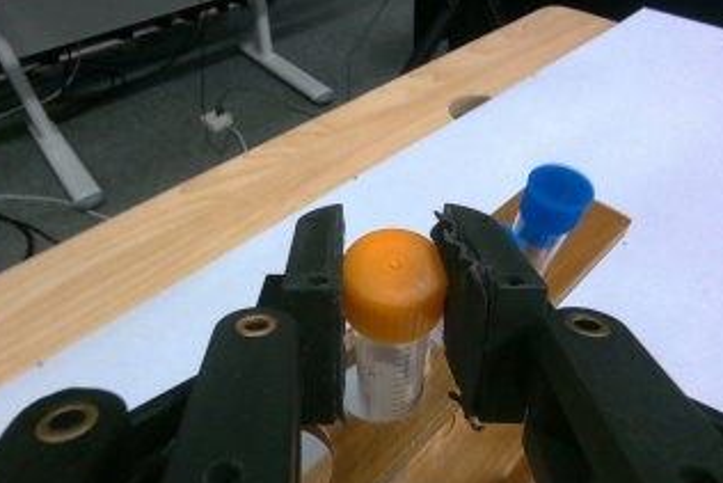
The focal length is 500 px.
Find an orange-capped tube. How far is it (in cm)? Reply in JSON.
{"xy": [392, 323], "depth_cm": 8.7}
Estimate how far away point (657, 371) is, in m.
0.061
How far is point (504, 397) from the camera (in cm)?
7.9
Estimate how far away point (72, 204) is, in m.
1.258
